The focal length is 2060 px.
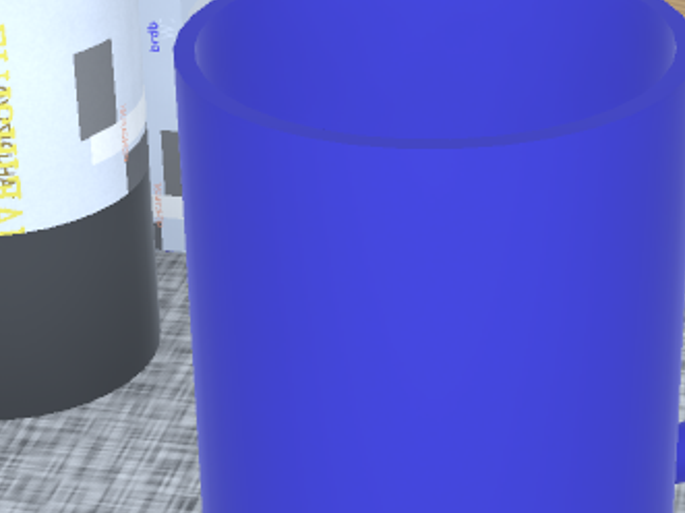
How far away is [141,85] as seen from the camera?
397 millimetres

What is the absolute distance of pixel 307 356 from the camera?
27.7 centimetres

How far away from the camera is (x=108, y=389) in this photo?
1.336 feet

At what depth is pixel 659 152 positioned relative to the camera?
0.273 m

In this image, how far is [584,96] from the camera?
31.9 centimetres

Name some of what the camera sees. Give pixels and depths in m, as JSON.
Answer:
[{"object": "mug", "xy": [466, 303], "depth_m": 0.267}]

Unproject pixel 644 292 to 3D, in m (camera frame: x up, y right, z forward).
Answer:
(-0.005, 0.041, 0.281)

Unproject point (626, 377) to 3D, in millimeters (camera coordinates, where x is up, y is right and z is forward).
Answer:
(-17, 39, 284)

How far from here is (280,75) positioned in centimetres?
31.9

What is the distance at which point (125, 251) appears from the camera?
0.400 meters

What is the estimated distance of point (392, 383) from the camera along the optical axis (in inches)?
10.78
